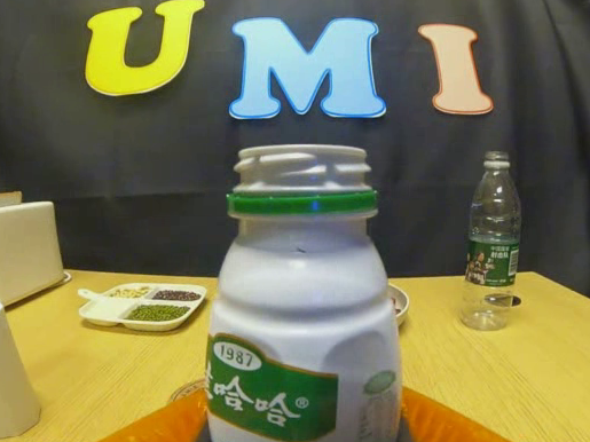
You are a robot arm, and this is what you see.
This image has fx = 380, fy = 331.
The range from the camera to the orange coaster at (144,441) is 0.09m.
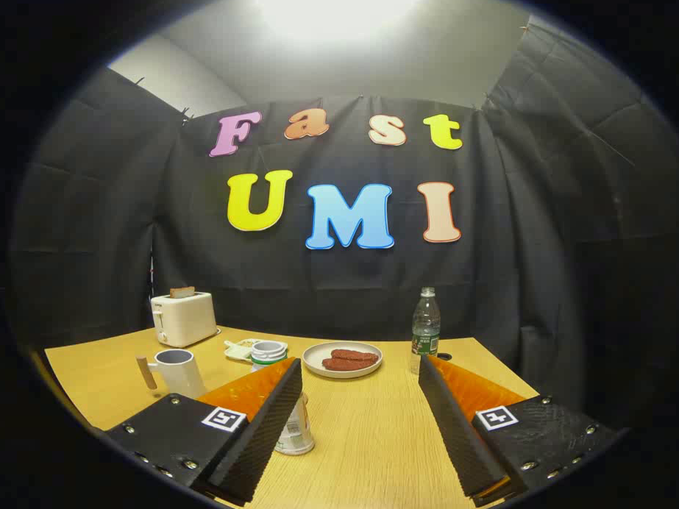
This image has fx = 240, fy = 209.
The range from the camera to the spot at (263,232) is 1.01m.
